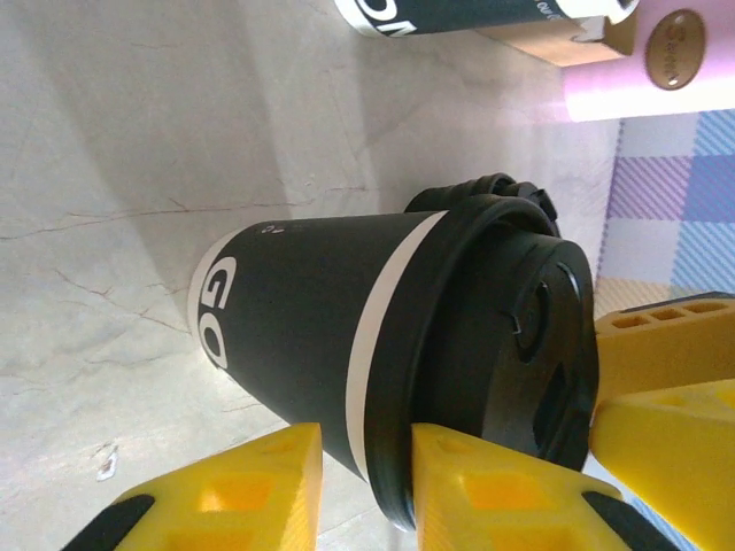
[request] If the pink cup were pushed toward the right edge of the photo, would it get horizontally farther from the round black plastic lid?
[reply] yes
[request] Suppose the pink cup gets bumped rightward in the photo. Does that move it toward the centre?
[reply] no
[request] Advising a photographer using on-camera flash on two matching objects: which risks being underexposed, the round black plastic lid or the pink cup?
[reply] the pink cup
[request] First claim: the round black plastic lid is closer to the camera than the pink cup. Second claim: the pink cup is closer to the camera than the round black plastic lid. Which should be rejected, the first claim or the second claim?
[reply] the second claim
